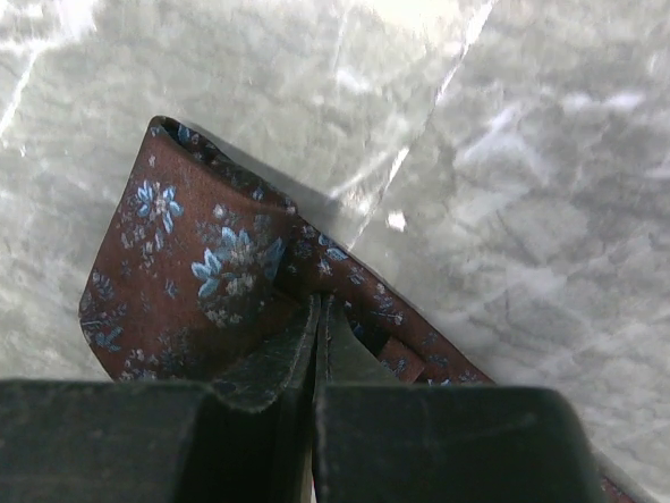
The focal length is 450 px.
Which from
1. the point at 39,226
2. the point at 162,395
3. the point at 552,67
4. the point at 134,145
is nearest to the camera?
the point at 162,395

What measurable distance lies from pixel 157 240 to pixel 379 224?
2.56 inches

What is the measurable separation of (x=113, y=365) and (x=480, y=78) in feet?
0.434

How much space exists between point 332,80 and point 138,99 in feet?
0.219

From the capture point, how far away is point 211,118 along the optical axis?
0.466ft

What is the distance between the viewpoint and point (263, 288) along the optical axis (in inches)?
4.72

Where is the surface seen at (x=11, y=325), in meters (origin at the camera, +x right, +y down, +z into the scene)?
(-0.149, 0.034, 0.204)

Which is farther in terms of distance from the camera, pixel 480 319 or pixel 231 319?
pixel 480 319

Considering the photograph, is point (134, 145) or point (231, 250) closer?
point (231, 250)

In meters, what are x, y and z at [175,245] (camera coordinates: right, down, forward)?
(-0.043, -0.002, 0.120)

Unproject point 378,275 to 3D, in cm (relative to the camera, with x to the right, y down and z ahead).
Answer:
(1.4, 0.8, 14.4)

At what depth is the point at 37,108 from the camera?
15.9 centimetres

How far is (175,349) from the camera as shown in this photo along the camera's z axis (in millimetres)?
123

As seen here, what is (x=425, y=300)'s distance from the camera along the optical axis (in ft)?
0.469

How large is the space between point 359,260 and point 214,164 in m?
0.054

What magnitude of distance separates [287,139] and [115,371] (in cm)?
8.7

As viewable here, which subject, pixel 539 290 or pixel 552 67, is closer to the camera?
pixel 552 67

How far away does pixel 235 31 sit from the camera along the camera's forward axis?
0.428 ft

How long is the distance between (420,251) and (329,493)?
11.3 centimetres

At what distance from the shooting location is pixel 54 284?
187mm

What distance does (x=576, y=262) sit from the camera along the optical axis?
0.126 metres

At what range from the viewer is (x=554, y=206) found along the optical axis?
12.3 centimetres

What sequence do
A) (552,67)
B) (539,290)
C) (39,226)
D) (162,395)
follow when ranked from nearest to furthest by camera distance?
1. (162,395)
2. (552,67)
3. (539,290)
4. (39,226)
